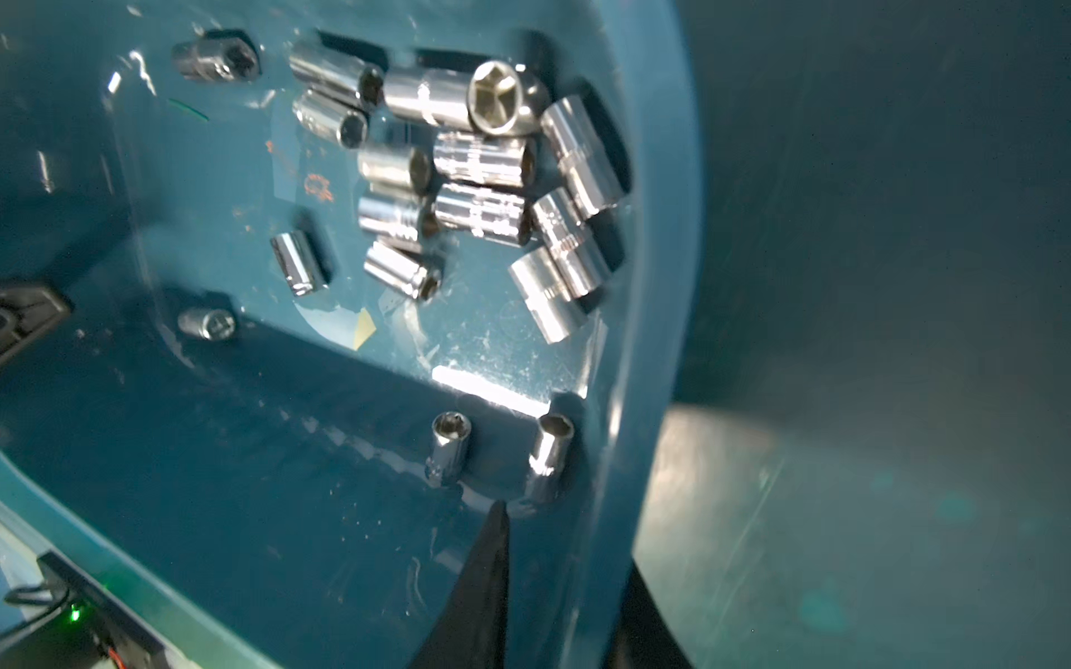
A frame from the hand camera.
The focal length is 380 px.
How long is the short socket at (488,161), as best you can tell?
Approximately 3.0cm.
